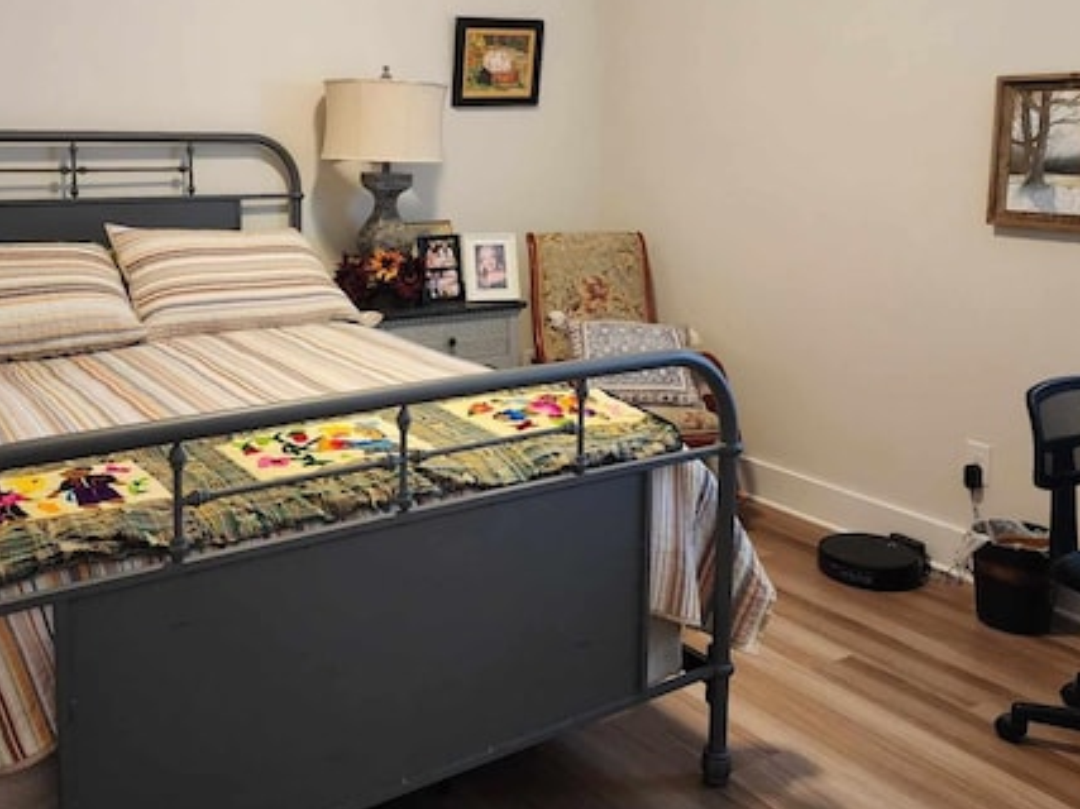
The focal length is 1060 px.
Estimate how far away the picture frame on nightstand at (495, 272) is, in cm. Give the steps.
Edge pixels: (491, 235), (491, 302)
True size ≈ 25.1 cm
Size in pixels = 302 - 235 = 67 px
Distance = focal length × true size / size in pixels = 1060 × 25.1 / 67 = 397.1 cm
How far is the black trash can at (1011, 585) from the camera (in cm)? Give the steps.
Edge pixels: (1008, 522), (1008, 634)
True size ≈ 30.0 cm
Size in pixels = 634 - 522 = 112 px
Distance = focal length × true size / size in pixels = 1060 × 30.0 / 112 = 283.9 cm
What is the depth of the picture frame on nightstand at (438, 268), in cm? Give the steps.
Edge pixels: (438, 233), (443, 302)
True size ≈ 24.7 cm
Size in pixels = √((443 - 438)² + (302 - 233)²) = 69 px
Distance = focal length × true size / size in pixels = 1060 × 24.7 / 69 = 379.4 cm
